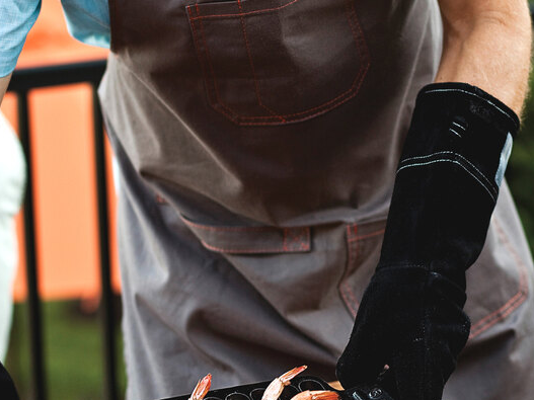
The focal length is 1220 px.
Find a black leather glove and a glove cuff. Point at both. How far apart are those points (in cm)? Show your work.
Black leather glove: at (429, 253), depth ~ 108.9 cm
Glove cuff: at (448, 179), depth ~ 109.3 cm
Offset across the image ~ 6.9 cm
Depth offset = 109.3 - 108.9 = 0.4 cm
Total distance = sqrt(offset across the image**2 + depth offset**2) = sqrt(6.9**2 + 0.4**2) = 6.9 cm
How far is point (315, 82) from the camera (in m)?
1.238
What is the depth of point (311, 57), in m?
1.227
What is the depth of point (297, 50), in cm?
121.8
